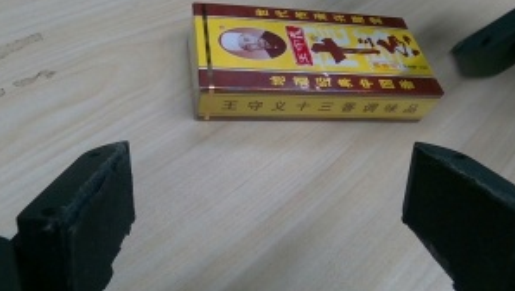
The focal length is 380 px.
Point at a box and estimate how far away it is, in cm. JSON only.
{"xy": [289, 64], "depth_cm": 17.7}
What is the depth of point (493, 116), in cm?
21.7
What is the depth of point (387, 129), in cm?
19.8
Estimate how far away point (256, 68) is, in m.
0.172
